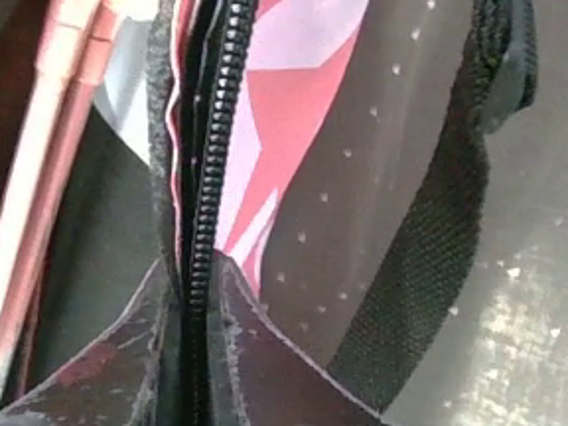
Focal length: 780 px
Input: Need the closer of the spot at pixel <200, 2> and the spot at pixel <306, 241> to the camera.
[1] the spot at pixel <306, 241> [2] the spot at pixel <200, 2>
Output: [2]
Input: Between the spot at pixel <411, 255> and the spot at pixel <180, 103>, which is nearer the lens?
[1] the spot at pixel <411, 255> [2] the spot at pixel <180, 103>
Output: [2]
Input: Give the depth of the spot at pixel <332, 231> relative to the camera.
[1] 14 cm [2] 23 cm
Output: [2]
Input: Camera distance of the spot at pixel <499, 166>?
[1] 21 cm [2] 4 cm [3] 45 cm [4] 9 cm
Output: [1]
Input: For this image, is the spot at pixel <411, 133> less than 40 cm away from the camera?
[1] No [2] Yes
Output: [2]
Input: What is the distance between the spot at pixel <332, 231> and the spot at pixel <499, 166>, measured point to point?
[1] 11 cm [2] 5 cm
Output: [2]
